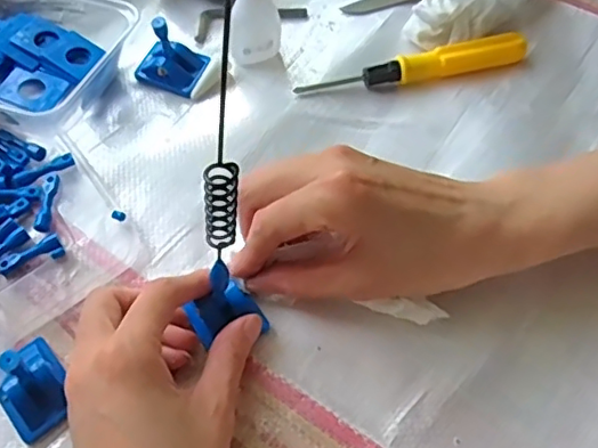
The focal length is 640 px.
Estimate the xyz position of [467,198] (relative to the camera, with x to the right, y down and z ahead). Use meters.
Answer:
(0.077, -0.012, 0.313)

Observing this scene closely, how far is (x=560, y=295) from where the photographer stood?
0.345 metres

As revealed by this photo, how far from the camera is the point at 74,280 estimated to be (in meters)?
0.344

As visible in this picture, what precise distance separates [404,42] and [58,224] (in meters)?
0.251

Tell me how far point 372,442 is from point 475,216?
11.4 centimetres

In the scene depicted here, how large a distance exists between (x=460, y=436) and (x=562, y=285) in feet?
0.316

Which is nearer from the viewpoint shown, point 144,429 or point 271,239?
point 144,429

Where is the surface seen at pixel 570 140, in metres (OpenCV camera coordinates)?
(0.156, -0.049, 0.396)

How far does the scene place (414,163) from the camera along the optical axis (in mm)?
391

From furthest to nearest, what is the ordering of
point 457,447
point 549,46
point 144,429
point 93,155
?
1. point 549,46
2. point 93,155
3. point 457,447
4. point 144,429

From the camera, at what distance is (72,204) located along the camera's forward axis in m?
0.374

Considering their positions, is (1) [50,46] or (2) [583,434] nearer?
(2) [583,434]

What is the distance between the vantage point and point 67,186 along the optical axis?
0.381 meters

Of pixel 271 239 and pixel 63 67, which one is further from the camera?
pixel 63 67

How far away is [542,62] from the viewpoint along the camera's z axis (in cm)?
43.1

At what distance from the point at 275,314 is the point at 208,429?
0.085m

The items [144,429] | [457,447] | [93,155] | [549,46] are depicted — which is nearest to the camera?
[144,429]

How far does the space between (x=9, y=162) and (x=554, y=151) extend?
323mm

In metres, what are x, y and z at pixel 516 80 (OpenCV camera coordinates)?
(0.133, -0.089, 0.416)

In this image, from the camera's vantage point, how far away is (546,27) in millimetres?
446

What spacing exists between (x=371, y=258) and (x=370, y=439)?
0.083m

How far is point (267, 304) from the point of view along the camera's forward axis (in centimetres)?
34.1

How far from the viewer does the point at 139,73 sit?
42.1 centimetres
